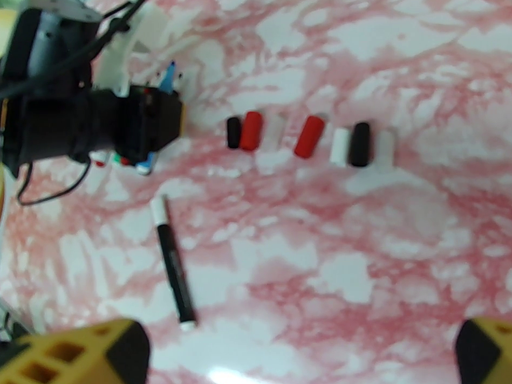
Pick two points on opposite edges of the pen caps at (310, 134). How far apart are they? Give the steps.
Real size: about 4.0 cm
Opposite edges: (301, 157), (318, 116)
Size in pixels = sqrt((318 - 301)^2 + (157 - 116)^2) = 44 px
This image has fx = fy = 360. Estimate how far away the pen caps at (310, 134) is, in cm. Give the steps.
Depth = focal length * real size / size in pixels = 360 * 4.0 / 44 = 32.7 cm
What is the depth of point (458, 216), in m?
0.266
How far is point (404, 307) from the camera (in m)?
0.258
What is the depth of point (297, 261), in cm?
30.1
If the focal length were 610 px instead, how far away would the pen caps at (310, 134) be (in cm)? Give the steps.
Depth = focal length * real size / size in pixels = 610 * 4.0 / 44 = 55.5 cm
